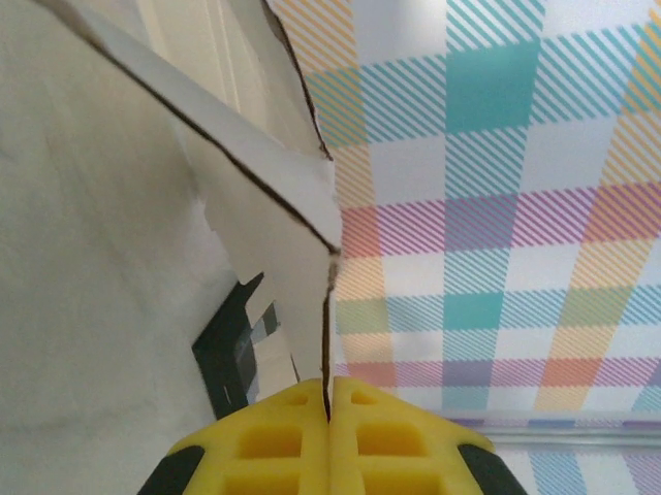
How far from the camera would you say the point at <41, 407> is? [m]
0.217 meters
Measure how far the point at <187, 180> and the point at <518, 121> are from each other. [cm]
35.3 centimeters
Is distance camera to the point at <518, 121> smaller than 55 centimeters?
Yes
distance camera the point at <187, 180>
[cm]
38.5 centimeters
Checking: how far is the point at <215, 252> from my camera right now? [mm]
434 millimeters
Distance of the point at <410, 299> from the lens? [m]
0.631 meters
